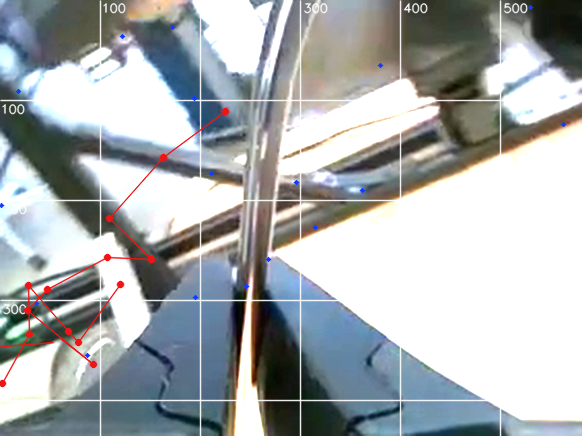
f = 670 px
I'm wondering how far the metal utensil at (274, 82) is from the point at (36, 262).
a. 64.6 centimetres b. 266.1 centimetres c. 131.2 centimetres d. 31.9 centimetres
b
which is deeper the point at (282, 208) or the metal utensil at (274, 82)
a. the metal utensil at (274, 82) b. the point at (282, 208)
b
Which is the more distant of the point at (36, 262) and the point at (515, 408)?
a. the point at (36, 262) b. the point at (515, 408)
a
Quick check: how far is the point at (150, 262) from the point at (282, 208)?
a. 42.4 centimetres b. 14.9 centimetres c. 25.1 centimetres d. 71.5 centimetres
b
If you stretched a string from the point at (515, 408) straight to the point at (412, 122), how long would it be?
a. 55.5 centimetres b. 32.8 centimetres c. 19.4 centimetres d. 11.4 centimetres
b
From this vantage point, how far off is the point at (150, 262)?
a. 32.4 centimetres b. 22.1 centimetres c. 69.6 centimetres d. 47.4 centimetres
c
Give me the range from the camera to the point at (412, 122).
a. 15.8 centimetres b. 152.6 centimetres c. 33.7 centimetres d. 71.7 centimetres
d
